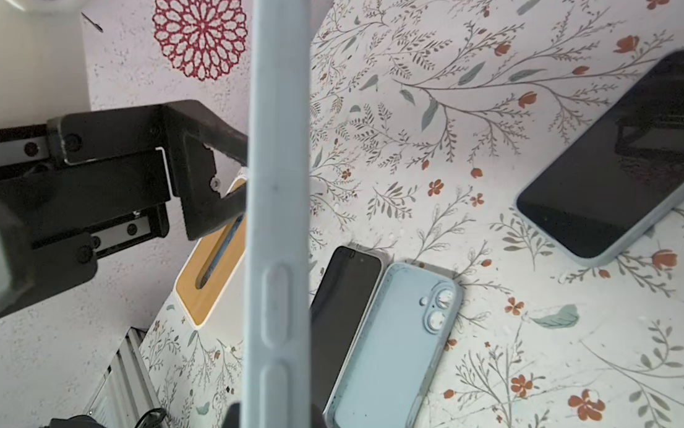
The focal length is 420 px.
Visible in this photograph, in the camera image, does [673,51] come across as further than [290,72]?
Yes

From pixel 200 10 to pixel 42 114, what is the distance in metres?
0.62

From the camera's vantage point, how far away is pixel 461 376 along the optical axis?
329 mm

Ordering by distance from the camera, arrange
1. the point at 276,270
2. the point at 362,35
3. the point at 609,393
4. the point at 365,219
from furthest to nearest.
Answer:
1. the point at 362,35
2. the point at 365,219
3. the point at 609,393
4. the point at 276,270

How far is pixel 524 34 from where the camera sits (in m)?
0.44

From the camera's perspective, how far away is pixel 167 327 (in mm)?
633

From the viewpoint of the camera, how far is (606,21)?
386 millimetres

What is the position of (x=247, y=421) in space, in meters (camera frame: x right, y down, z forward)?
(-0.015, 0.030, 0.064)

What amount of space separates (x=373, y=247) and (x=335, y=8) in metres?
0.48

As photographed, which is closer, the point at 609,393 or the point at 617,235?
the point at 609,393

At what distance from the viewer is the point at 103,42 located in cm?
59.3

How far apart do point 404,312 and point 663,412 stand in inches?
6.69

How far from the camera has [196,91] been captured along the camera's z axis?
0.71 meters

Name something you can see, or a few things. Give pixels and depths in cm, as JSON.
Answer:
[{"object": "pale blue phone case", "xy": [278, 153], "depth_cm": 7.2}]

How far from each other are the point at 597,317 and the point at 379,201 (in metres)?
0.22

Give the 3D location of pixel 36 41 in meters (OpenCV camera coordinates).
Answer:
(-0.119, -0.063, 0.141)

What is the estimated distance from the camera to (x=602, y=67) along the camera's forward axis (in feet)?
1.21

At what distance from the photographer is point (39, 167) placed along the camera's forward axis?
14.8cm
